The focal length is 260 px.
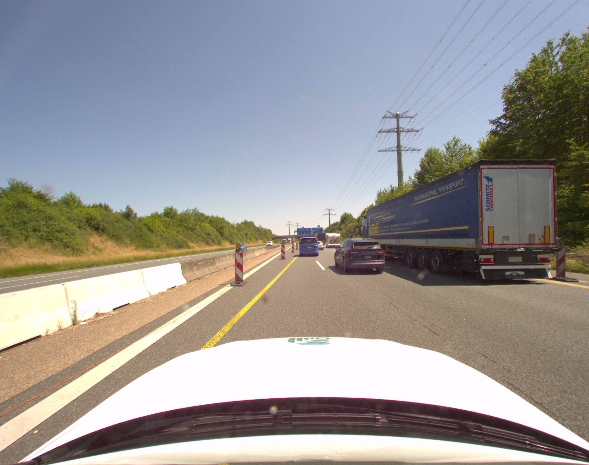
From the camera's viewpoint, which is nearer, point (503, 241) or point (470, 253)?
point (503, 241)

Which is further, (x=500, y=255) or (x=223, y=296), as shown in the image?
(x=500, y=255)

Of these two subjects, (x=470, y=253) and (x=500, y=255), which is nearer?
(x=500, y=255)

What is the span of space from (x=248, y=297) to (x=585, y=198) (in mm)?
17630

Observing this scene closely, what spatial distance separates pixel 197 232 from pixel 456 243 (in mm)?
70221

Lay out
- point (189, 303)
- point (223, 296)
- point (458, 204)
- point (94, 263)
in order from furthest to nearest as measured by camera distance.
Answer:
point (94, 263), point (458, 204), point (223, 296), point (189, 303)

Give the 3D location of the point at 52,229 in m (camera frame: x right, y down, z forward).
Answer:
(-26.97, -0.28, 30.67)

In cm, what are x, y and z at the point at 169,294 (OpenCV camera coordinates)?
(-371, 184, 798)

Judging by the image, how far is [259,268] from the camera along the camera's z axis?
15008mm

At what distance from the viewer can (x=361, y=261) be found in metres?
11.1

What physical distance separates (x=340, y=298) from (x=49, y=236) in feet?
120

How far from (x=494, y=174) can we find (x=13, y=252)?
123 feet

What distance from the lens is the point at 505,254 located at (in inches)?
363

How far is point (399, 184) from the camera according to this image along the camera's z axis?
62.0 metres

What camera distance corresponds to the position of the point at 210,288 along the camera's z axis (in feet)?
29.3

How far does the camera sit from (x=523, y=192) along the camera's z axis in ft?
25.5

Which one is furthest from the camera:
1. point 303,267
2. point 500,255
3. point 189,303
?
point 303,267

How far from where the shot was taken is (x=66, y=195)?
4476 centimetres

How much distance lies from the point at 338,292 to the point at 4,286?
690 inches

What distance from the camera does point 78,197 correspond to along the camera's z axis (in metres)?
45.6

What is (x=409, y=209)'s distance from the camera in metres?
13.7

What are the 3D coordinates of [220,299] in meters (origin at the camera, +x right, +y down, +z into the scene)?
(-1.93, 1.76, 6.96)

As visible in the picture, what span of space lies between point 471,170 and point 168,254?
44098mm
